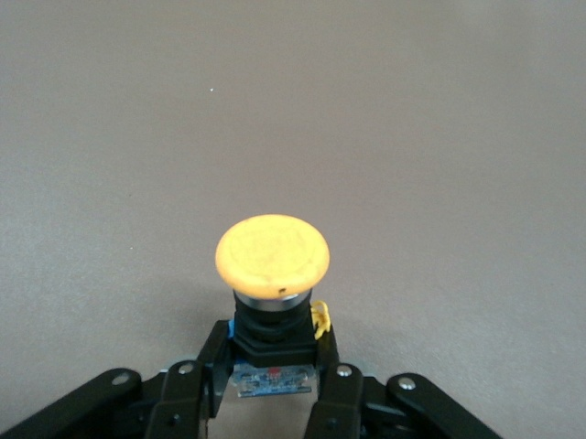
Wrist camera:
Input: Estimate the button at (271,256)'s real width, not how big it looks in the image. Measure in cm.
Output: ~3.6 cm
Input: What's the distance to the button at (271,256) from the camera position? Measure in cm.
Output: ~11.0 cm
